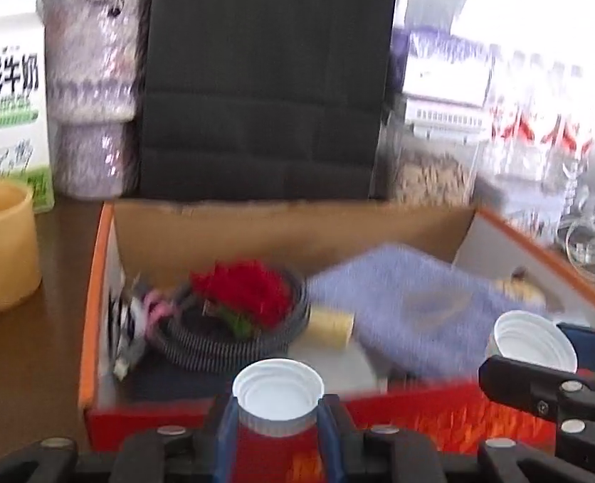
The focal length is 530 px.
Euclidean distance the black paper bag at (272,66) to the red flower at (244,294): 34.1 centimetres
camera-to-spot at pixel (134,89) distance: 54.8 centimetres
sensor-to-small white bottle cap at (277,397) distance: 14.8 centimetres
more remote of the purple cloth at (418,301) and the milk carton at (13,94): The milk carton
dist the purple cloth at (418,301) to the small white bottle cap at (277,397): 19.9 centimetres
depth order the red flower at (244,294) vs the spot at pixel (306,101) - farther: The spot at pixel (306,101)
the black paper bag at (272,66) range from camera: 54.0 centimetres
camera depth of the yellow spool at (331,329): 29.1 centimetres
